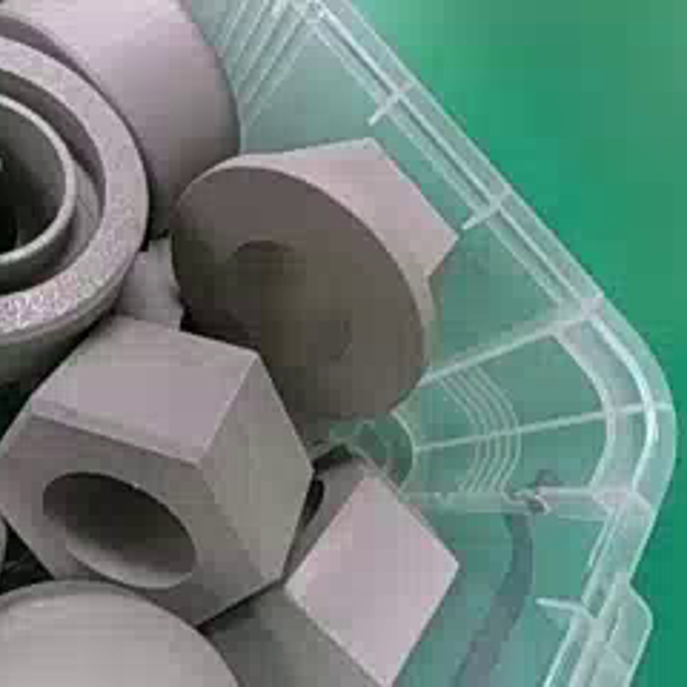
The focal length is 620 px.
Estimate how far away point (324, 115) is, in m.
0.217
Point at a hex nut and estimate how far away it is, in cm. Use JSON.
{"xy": [121, 413], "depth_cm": 16.5}
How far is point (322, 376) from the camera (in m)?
0.211
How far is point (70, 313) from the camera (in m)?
0.170
